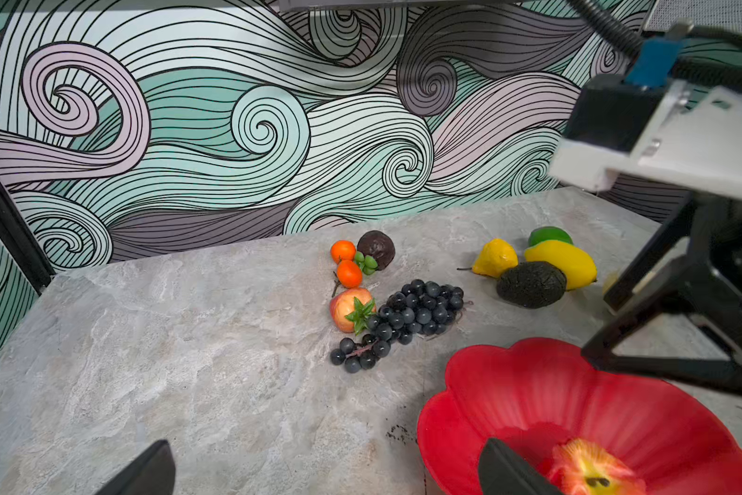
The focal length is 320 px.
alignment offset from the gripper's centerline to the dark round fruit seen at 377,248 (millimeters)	right 87 and down 106
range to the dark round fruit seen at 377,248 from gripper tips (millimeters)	417
